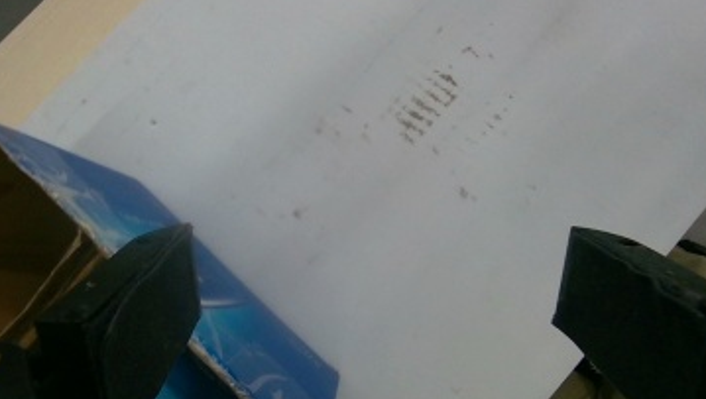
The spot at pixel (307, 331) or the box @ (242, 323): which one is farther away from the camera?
the spot at pixel (307, 331)
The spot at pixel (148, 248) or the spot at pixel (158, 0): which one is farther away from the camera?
the spot at pixel (158, 0)
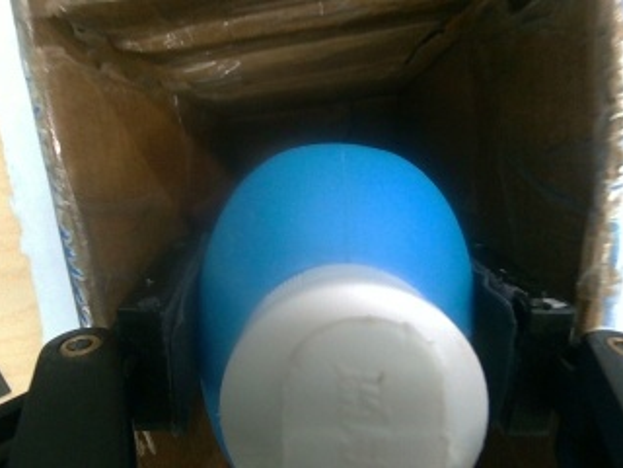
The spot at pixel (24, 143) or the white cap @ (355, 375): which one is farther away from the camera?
the spot at pixel (24, 143)
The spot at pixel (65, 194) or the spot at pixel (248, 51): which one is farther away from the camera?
the spot at pixel (248, 51)
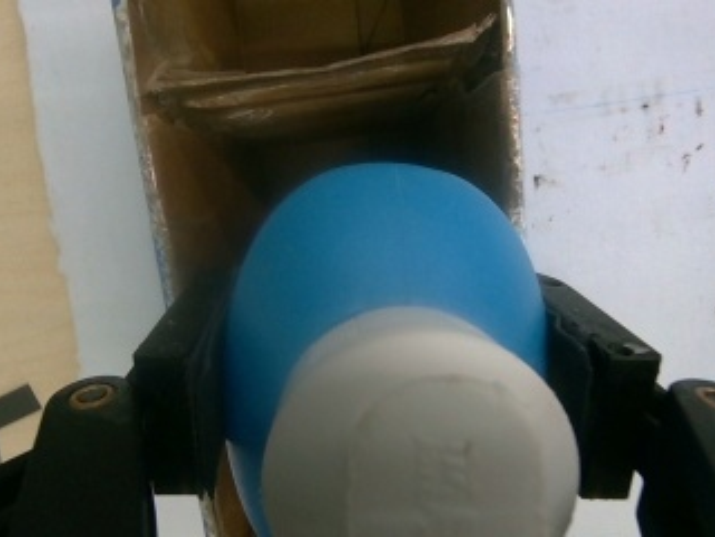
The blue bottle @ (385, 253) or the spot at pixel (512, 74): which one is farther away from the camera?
the spot at pixel (512, 74)
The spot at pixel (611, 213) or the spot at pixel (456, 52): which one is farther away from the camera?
the spot at pixel (611, 213)
